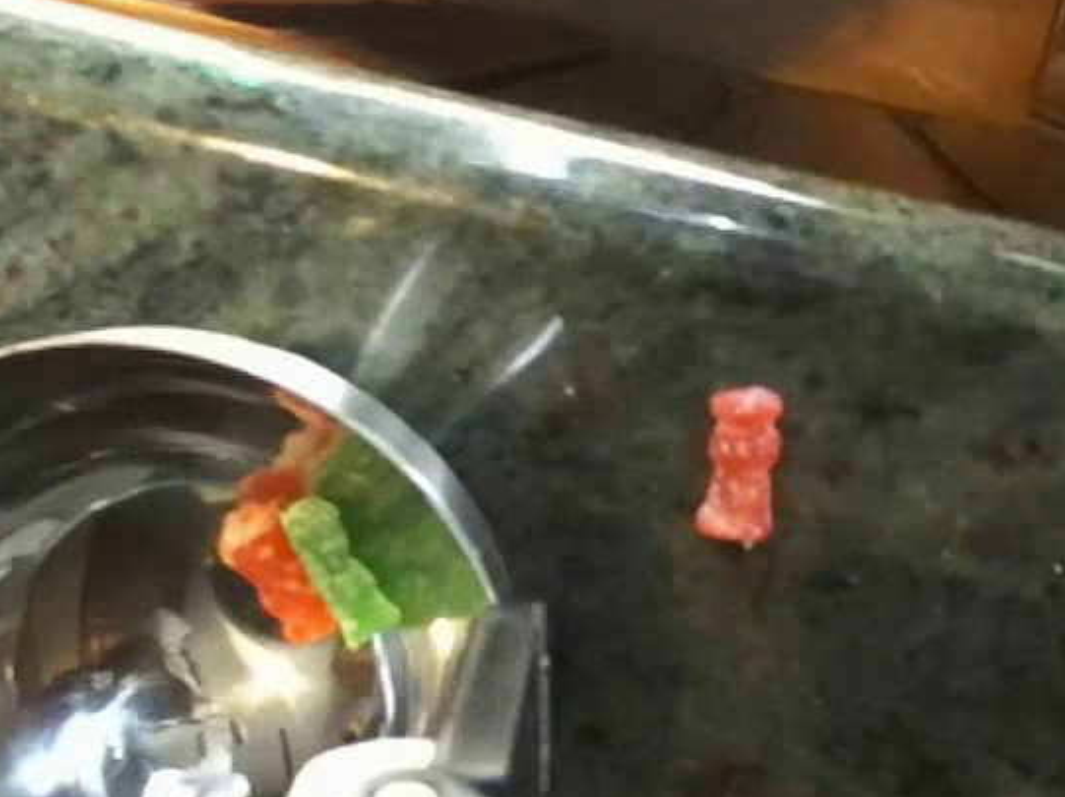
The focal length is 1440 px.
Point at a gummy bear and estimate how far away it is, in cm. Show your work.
Pixel: (743, 471)
Endpoints: (730, 544), (749, 386)
Apparent size = √((749 − 730)² + (544 − 386)²) = 159 px
Physical size ≈ 3.0 cm
Depth = focal length × physical size / apparent size = 1440 × 3.0 / 159 = 27.2 cm
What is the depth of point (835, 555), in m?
0.28
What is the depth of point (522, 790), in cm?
13.4
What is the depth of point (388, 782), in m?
0.12
